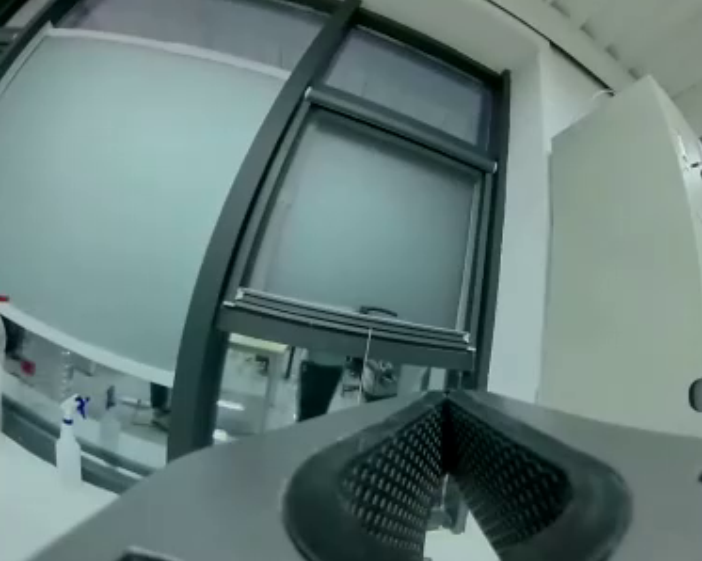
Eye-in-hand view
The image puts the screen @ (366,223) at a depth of 103.2 cm.
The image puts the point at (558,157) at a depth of 71.3 cm.
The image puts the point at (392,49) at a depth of 120.2 cm.
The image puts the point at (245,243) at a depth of 88.0 cm.
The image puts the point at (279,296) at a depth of 89.4 cm.
